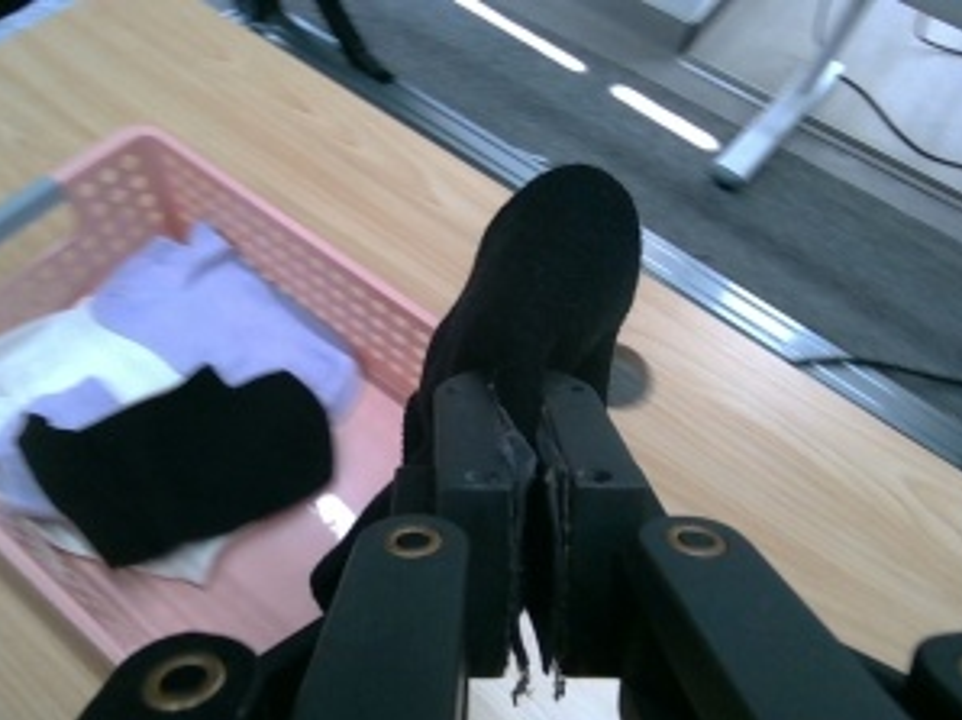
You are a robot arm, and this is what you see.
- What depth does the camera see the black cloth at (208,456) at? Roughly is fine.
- 38 cm
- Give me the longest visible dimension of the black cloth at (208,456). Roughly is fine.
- 15 cm
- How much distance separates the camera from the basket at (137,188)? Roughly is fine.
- 43 cm
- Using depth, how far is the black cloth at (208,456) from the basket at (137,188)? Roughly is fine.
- 18 cm
